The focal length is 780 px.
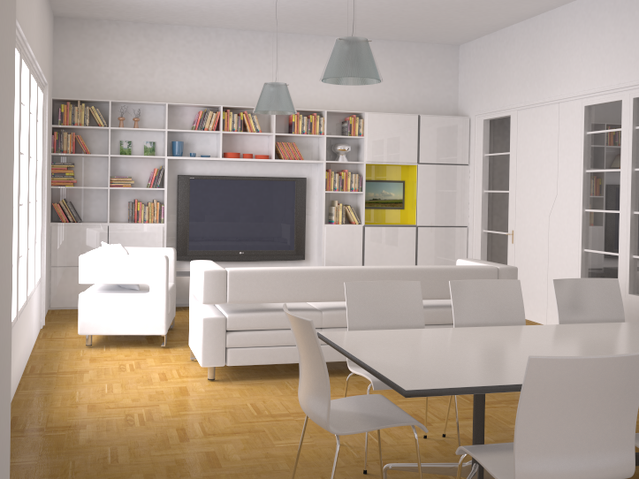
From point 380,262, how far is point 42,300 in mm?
4290

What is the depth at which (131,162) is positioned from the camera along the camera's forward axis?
9.61m

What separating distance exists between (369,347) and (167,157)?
248 inches

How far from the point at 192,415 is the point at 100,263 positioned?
2.41 m

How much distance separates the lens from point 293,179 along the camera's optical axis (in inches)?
398

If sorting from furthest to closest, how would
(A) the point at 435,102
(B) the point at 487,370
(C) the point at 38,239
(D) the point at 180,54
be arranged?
1. (A) the point at 435,102
2. (D) the point at 180,54
3. (C) the point at 38,239
4. (B) the point at 487,370

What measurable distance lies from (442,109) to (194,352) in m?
5.95

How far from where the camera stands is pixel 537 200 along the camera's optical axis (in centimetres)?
892

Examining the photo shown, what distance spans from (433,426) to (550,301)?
13.8 feet

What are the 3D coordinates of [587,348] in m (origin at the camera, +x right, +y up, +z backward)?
(1.28, -0.52, -3.80)

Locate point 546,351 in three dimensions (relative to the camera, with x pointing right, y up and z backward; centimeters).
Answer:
(106, -52, -371)

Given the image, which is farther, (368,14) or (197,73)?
(197,73)

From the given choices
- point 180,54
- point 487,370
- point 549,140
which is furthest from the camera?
point 180,54

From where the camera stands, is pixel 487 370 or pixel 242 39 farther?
pixel 242 39

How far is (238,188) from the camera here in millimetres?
9909

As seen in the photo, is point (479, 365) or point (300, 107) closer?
point (479, 365)

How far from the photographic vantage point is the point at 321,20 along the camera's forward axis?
367 inches

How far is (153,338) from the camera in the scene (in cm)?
756

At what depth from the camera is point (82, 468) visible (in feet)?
13.4

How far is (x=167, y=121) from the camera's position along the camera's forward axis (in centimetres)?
942

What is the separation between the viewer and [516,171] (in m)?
9.35

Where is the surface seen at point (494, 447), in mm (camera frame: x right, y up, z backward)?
(673, -799, -3069)

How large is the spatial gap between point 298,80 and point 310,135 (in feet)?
2.73
